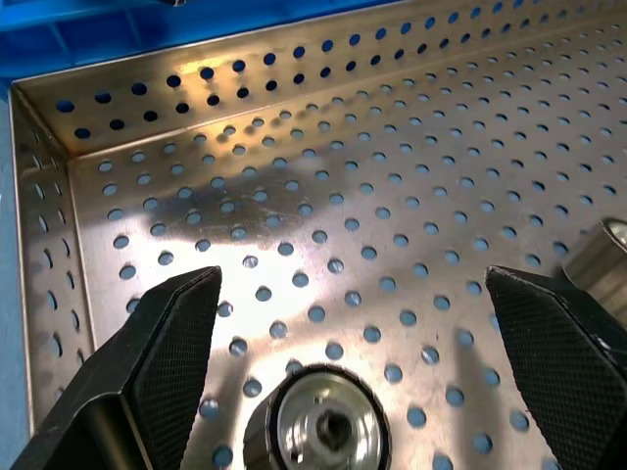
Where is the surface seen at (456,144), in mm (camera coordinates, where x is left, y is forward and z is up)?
(-75, 194, 47)

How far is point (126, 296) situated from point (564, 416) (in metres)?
0.14

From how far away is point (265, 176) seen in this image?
0.18m

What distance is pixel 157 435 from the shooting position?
0.06 m

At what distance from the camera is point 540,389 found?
0.08 meters

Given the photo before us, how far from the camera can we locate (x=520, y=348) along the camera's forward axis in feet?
0.29

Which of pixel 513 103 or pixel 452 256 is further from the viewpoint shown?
pixel 513 103

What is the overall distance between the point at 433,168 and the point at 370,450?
0.13 metres

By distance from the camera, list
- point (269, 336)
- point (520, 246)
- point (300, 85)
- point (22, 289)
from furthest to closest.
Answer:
point (300, 85) → point (520, 246) → point (269, 336) → point (22, 289)

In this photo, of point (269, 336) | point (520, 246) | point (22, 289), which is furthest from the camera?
point (520, 246)

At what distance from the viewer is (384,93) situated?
214 mm

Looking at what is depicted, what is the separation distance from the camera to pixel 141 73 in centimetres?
16.1

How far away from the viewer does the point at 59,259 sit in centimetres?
13.4

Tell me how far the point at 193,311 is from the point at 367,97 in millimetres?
169

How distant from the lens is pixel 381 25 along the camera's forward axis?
0.19 metres

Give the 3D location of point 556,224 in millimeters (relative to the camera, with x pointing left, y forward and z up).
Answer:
(-111, 170, 5)

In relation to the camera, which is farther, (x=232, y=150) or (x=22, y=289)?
(x=232, y=150)

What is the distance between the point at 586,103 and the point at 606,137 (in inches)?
1.09

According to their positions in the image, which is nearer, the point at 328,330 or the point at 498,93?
the point at 328,330

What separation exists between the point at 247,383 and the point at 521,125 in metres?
0.19

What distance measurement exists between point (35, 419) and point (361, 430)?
0.263 ft

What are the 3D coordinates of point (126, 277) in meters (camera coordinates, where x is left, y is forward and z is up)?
(0.070, 0.147, -0.016)

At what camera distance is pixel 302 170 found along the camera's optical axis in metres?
0.18
